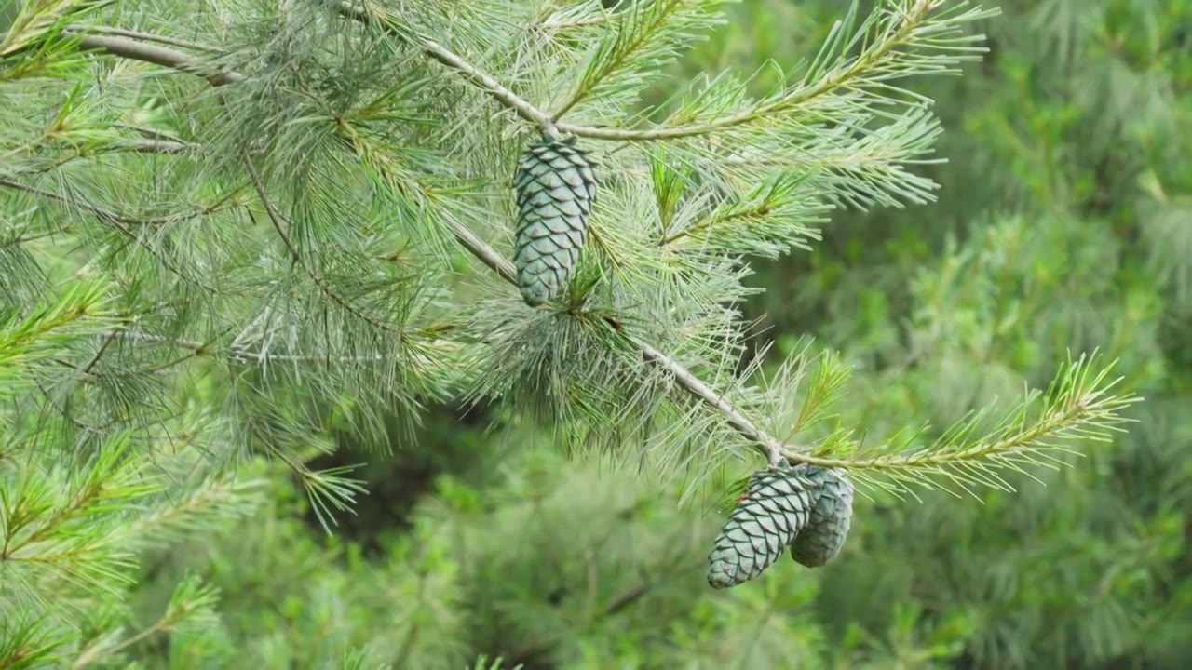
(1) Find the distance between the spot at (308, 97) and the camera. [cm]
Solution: Estimated at 158.2 cm.
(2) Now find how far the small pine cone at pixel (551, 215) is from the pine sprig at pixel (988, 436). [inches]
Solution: Roughly 14.6 in.
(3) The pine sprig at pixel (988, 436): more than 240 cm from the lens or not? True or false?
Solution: false
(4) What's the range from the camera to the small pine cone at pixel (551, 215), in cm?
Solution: Approximately 146.2 cm.
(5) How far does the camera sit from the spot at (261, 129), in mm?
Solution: Approximately 1620 mm.
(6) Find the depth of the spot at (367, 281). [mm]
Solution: Its depth is about 1755 mm.
